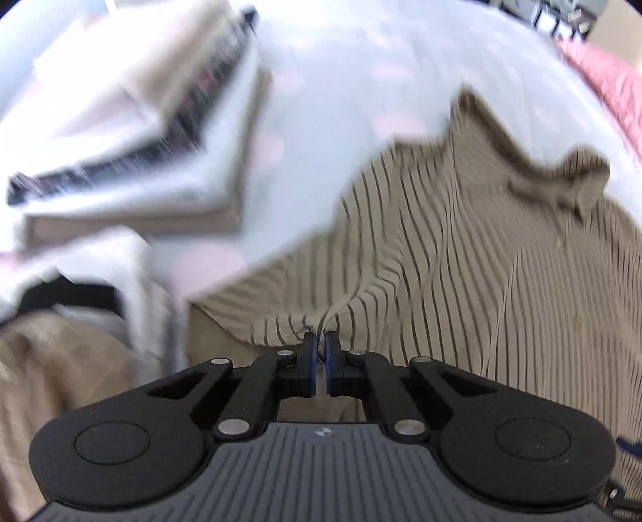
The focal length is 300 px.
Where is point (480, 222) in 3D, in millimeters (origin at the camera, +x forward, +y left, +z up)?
(274, -159, 46)

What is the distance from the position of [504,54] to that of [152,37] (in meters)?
0.801

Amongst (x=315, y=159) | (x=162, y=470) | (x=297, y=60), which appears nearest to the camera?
(x=162, y=470)

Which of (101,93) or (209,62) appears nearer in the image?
(101,93)

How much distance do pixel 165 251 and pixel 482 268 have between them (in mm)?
293

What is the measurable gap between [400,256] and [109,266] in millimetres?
222

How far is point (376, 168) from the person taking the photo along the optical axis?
27.8cm

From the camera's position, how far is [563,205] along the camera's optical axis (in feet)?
0.986

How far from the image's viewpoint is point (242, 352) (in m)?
0.213

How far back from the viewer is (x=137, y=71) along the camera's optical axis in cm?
12.8

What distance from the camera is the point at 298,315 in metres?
0.221

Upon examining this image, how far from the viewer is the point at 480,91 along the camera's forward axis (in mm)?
407

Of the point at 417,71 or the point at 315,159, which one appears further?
the point at 417,71

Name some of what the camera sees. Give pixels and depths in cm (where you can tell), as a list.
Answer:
- white bedsheet (341, 80): 36.9 cm
- pink pillow (602, 80)

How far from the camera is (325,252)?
0.241 meters

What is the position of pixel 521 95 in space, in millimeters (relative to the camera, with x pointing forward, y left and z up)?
(430, -398, 346)

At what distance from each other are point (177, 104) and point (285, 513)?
0.712ft

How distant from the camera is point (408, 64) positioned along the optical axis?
1.348 feet
